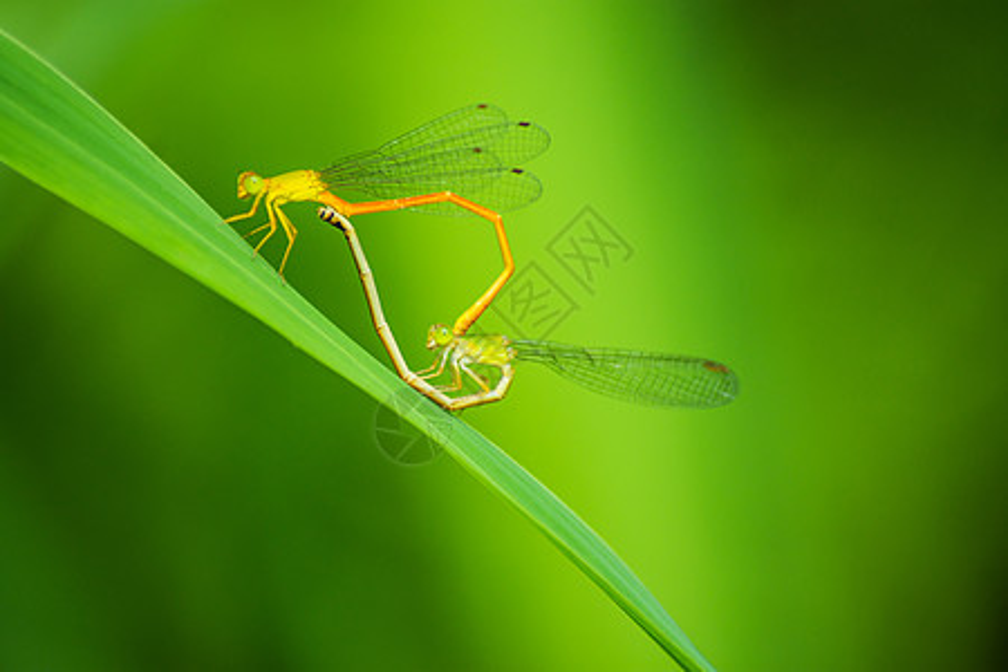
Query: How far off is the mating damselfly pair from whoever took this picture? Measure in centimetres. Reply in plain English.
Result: 9.3 centimeters.
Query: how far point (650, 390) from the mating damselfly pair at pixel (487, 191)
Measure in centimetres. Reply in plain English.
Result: The distance is about 2.3 centimeters.
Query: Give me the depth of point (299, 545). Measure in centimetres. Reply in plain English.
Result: Estimated at 9.4 centimeters.
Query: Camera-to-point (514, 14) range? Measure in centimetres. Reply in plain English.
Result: Close to 10.0 centimeters.
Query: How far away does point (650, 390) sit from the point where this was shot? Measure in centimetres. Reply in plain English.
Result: Roughly 9.4 centimeters from the viewpoint.
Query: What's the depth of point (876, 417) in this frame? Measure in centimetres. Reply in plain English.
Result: Maybe 11.0 centimeters.
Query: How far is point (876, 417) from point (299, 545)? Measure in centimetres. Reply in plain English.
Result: Somewhere around 6.0 centimeters.
